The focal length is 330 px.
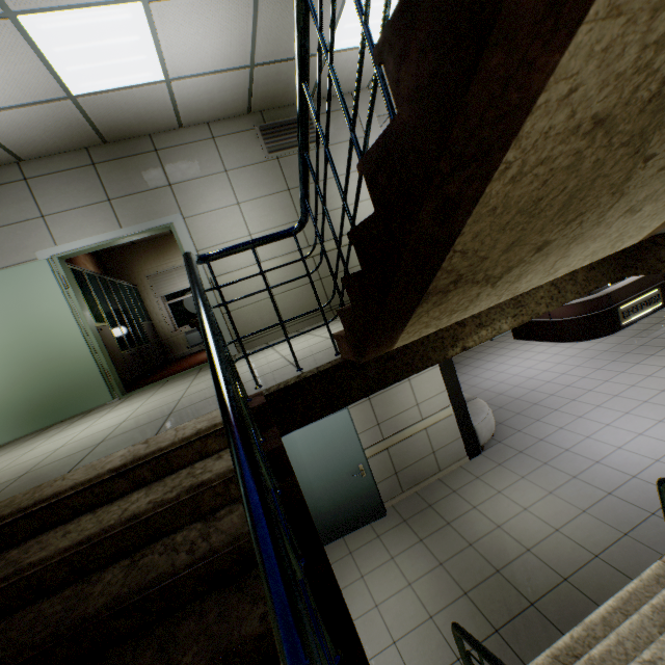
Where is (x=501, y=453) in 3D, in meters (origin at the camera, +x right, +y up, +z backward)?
(3.15, -2.26, -6.20)

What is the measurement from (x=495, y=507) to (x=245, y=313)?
482 cm

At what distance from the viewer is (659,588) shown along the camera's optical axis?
3236mm

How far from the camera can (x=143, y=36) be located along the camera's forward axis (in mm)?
3152

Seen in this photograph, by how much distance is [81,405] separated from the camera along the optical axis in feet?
14.5

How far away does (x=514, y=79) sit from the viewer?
69cm

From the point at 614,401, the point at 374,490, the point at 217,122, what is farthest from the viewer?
the point at 614,401

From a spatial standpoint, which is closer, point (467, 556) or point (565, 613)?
point (565, 613)

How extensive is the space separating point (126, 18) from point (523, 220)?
3810 mm

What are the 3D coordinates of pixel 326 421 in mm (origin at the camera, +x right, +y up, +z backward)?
(-92, -1424, -5328)

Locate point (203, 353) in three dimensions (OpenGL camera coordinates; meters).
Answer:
(-3.00, -0.49, -7.71)

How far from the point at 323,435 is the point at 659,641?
3.92 metres

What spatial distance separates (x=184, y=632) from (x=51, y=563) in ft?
2.43

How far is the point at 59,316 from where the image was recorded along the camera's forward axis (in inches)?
171

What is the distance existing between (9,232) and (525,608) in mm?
7592

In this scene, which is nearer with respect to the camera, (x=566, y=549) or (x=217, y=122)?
(x=566, y=549)

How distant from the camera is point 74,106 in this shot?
3.67 m

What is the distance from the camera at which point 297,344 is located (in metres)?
3.77

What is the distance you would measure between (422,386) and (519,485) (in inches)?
83.7

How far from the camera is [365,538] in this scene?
5.37 meters

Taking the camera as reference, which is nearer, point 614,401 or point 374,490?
point 374,490

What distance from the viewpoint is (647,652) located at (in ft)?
8.46

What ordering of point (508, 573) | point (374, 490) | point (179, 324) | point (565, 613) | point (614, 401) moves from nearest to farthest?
point (565, 613) → point (508, 573) → point (374, 490) → point (614, 401) → point (179, 324)
